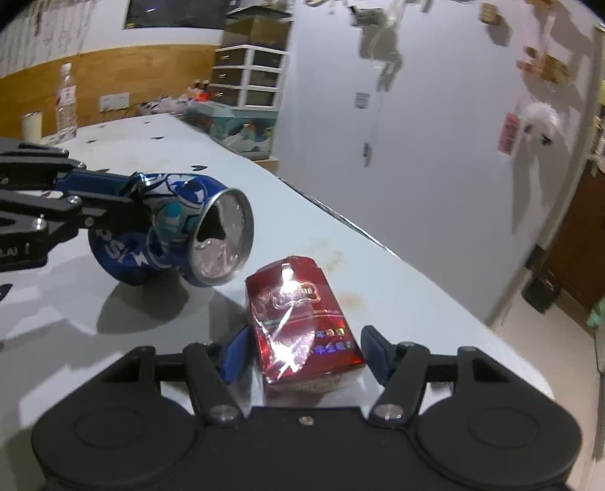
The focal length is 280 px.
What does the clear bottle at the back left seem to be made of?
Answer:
Clear plastic.
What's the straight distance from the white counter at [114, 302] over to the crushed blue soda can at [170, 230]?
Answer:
About 10.0 centimetres, straight-line.
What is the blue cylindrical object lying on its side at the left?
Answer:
It is an opened drink can.
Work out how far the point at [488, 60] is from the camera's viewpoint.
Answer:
Looks like 46.2 centimetres.
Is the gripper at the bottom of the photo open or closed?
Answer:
It is partly open, with its jaws on either side of a red packet.
